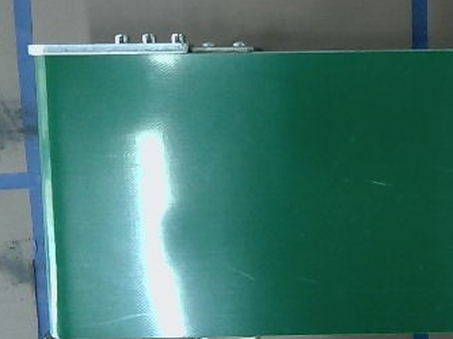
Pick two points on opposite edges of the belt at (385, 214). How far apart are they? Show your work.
True size ≈ 15.0 cm
Endpoints: (381, 52), (389, 332)
Apparent size = sqrt((389 - 381)^2 + (332 - 52)^2) = 280 px
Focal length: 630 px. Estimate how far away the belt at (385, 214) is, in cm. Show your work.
Depth = focal length * true size / apparent size = 630 * 15.0 / 280 = 33.8 cm
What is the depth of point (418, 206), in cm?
33.2
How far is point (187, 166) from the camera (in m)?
0.327
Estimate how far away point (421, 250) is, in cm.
33.4
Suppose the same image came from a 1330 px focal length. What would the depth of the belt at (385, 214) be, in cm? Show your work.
Depth = focal length * true size / apparent size = 1330 * 15.0 / 280 = 71.2 cm
